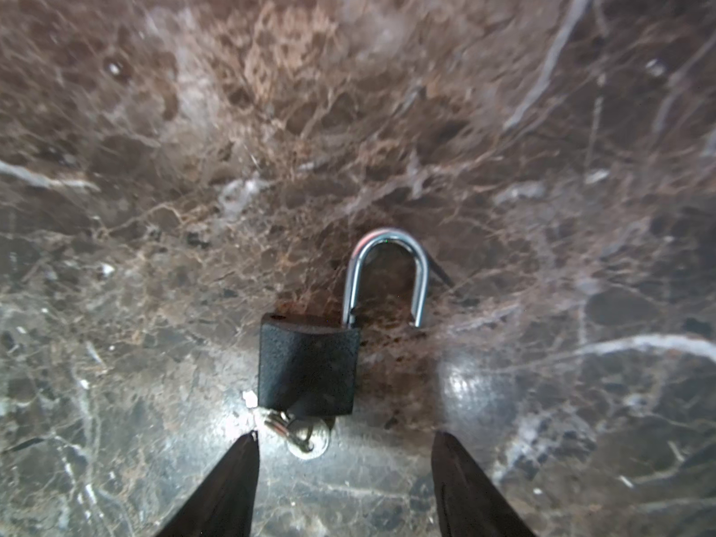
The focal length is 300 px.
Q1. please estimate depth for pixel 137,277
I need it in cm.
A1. Approximately 10.4 centimetres.

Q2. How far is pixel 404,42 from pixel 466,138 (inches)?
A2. Approximately 1.3 inches.

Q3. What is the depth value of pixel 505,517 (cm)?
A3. Approximately 6.0 centimetres.

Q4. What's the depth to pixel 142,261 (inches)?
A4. Approximately 4.1 inches.

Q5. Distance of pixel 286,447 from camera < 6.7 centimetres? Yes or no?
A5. No.

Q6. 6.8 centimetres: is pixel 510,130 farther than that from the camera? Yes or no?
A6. Yes.

